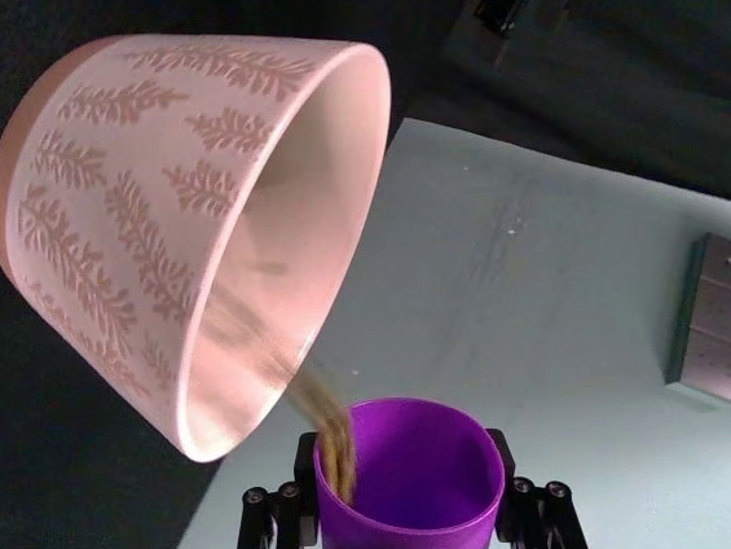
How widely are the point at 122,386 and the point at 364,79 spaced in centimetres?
11.4

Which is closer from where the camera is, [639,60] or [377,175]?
[377,175]

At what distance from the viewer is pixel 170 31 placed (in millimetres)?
172

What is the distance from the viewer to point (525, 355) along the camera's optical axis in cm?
77.0

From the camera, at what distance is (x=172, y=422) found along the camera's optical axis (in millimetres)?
118

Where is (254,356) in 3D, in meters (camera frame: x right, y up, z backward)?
(-0.044, -0.033, -0.204)

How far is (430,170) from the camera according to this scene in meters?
0.891

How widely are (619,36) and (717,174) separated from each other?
0.269 m

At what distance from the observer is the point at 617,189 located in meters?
0.877

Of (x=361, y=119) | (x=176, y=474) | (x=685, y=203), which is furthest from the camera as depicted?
(x=685, y=203)

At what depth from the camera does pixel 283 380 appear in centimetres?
20.4

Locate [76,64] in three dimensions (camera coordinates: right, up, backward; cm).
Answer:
(-7.6, 5.5, -13.2)

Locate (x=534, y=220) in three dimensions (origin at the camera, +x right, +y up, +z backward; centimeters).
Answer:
(28.5, 9.1, -85.4)

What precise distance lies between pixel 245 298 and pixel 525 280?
67.3cm

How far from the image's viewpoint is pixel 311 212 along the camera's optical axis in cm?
22.1

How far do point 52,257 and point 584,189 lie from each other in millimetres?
892

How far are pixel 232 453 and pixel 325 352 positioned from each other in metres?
0.192

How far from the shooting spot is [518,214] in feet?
2.818

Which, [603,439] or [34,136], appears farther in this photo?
[603,439]

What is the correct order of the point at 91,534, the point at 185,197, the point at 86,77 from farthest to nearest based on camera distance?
the point at 91,534, the point at 86,77, the point at 185,197

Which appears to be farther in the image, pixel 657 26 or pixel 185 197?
pixel 657 26

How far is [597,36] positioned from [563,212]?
27.5cm

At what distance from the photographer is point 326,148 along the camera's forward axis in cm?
20.2
